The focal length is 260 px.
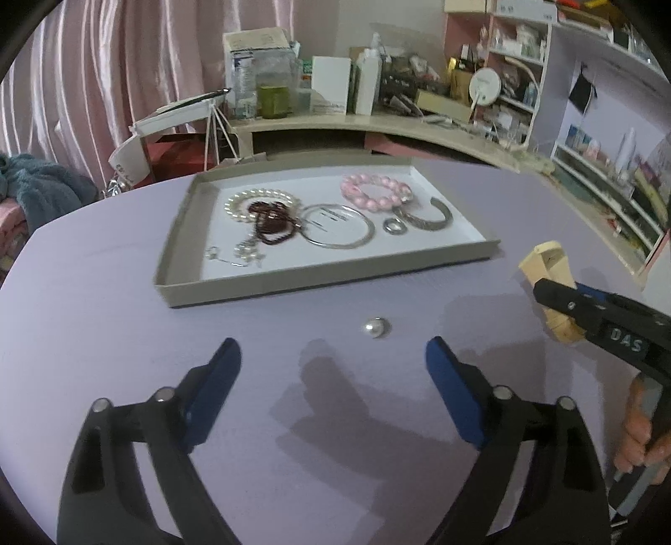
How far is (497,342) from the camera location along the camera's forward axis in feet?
0.54

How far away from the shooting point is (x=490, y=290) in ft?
0.67

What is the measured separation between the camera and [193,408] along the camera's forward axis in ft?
0.21

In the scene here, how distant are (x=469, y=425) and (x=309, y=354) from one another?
0.11 meters

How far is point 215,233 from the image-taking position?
0.766 ft

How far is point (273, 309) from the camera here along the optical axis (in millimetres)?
178

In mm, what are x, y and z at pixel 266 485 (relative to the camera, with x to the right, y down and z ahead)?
(-36, 112, 99)

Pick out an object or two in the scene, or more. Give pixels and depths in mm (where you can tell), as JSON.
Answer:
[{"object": "shallow cardboard tray", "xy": [327, 279], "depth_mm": 188}, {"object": "watch", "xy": [545, 260], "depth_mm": 156}, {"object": "metal cuff", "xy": [432, 216], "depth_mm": 274}, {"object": "silver bangle", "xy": [338, 227]}, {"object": "pink bead bracelet", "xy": [375, 193]}, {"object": "small pearl earring", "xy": [375, 327], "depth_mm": 165}]

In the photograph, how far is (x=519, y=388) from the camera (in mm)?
138

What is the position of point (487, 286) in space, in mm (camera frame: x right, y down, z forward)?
(140, 11, 206)

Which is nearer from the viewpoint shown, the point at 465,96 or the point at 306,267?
the point at 306,267

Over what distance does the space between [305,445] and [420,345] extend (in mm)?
99

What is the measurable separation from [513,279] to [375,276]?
147 mm

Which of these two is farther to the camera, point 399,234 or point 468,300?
point 399,234

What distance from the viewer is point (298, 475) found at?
0.344 feet

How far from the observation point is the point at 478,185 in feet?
1.18

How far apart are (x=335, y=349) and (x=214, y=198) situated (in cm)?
23.2

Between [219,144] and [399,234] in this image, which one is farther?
[219,144]
